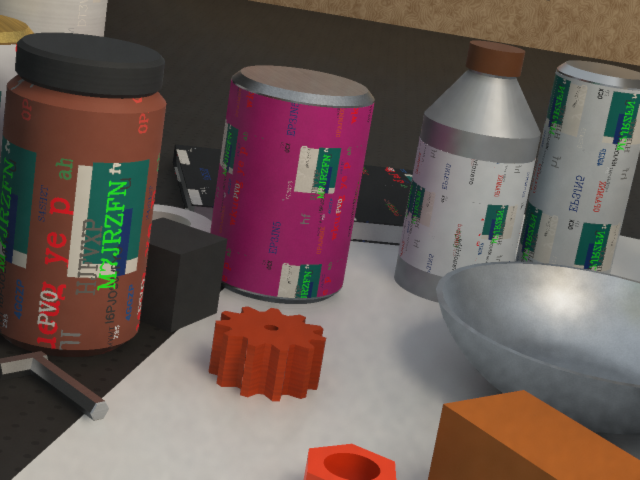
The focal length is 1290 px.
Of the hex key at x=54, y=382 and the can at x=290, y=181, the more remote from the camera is the can.
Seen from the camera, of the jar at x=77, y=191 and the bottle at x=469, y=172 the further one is the bottle.
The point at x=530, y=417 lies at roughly 467 mm from the camera.
